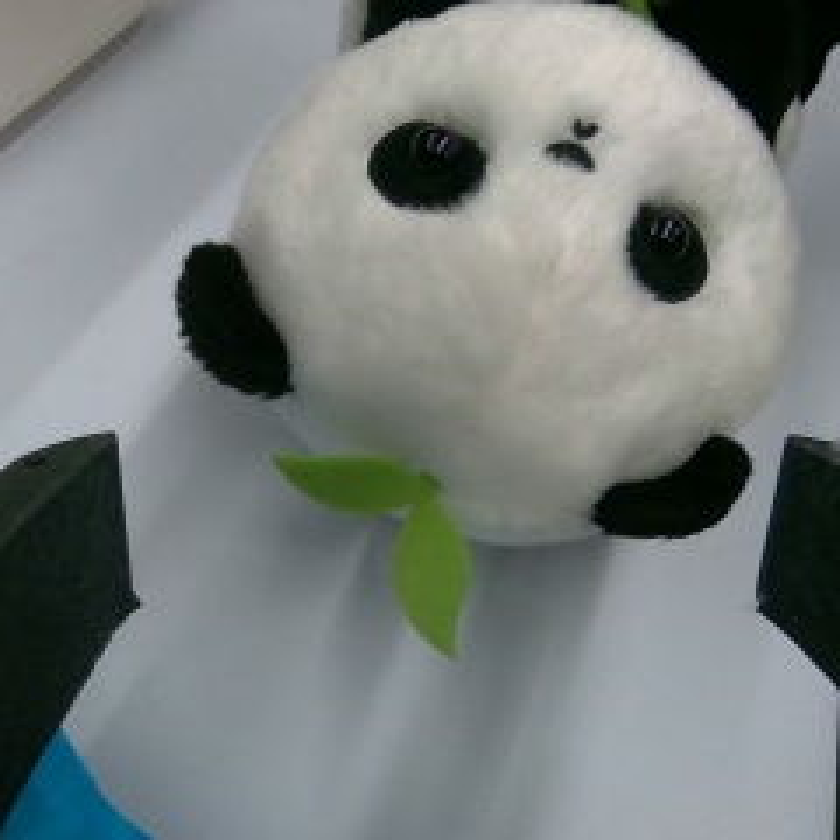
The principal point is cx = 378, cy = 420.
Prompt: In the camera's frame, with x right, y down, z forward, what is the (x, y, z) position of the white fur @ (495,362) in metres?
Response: (0.022, -0.011, 0.145)

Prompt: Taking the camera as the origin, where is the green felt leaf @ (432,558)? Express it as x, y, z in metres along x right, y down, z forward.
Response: (0.011, 0.029, 0.161)

